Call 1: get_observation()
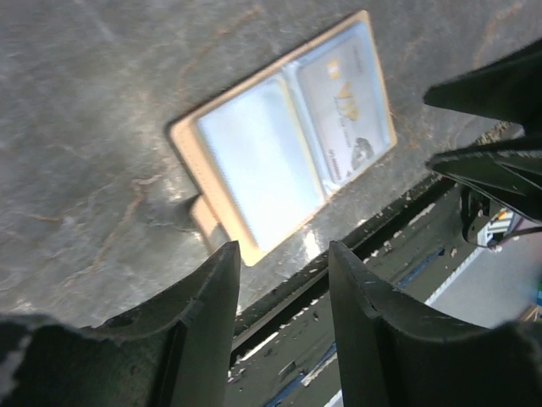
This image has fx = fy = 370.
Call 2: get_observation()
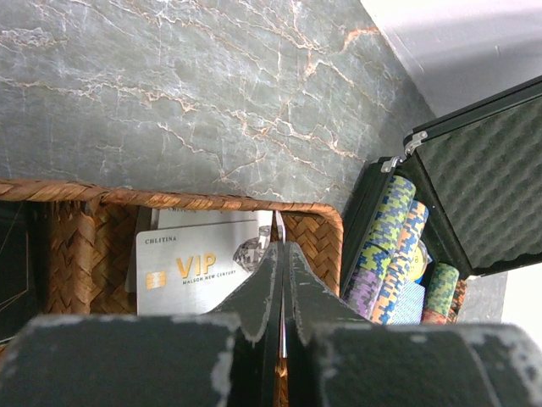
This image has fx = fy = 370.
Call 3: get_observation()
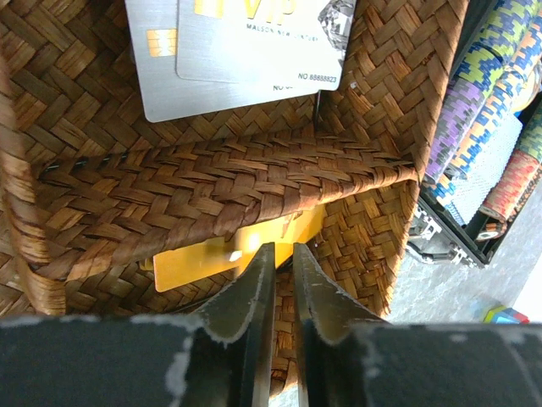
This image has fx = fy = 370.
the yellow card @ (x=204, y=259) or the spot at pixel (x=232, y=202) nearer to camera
the spot at pixel (x=232, y=202)
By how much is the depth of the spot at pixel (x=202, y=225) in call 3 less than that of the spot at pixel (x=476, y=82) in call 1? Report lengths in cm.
12.5 cm
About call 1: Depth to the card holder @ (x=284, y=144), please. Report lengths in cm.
22.5 cm
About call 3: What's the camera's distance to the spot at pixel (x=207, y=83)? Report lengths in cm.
14.4 cm
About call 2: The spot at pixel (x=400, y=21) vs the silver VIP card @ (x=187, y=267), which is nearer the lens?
the silver VIP card @ (x=187, y=267)
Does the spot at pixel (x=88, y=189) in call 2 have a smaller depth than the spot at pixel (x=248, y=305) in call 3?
nope
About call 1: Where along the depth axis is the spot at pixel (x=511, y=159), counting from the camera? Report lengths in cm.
19.6 cm
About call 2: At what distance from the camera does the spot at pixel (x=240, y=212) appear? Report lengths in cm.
24.0 cm
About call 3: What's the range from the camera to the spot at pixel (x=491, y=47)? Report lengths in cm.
23.4 cm
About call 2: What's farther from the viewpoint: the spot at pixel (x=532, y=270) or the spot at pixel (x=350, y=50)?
the spot at pixel (x=532, y=270)
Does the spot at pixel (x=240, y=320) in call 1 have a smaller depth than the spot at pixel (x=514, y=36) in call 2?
yep
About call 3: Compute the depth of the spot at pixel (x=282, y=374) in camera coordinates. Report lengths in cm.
17.3 cm
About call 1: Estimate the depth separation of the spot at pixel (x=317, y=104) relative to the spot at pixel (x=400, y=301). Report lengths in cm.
14.4 cm
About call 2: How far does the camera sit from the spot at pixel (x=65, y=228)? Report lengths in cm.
14.1 cm
